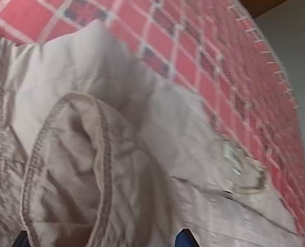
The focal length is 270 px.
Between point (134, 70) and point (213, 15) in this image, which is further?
point (213, 15)

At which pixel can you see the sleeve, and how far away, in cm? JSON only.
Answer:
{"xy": [71, 190], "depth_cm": 13.6}

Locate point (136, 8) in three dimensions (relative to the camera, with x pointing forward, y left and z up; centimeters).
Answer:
(33.5, 1.6, 15.7)

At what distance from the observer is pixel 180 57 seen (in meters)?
0.363

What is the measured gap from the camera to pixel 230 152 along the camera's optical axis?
0.347 meters

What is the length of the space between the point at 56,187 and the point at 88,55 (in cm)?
9.3

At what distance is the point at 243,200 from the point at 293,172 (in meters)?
0.412

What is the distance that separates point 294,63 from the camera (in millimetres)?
1807

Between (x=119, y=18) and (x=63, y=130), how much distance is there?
19.8 cm

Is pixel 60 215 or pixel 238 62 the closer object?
pixel 60 215

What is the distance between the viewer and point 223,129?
366 mm

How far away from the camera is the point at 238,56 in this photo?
1.962 feet

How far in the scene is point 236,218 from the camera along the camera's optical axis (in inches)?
11.65

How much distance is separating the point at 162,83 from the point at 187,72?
102 millimetres

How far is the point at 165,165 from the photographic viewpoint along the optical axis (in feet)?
0.739

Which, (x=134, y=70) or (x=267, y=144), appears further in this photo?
(x=267, y=144)

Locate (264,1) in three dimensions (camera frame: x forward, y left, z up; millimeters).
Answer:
(2328, -1187, 1275)

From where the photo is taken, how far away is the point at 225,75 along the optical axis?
0.470 m
